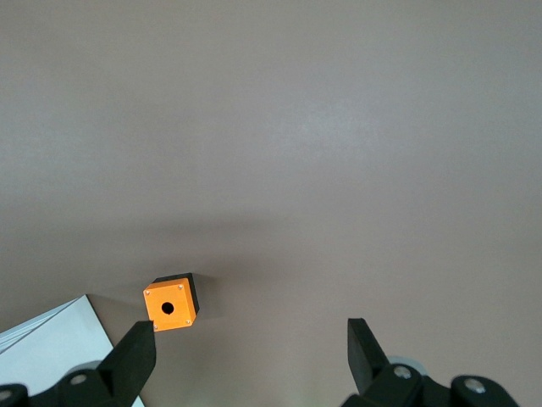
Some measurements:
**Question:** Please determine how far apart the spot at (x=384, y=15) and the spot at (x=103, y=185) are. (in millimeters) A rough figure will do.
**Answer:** 586 mm.

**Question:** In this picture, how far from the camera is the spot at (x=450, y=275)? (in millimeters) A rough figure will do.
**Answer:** 622 mm.

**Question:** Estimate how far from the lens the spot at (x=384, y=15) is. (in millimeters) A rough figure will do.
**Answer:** 563 mm.

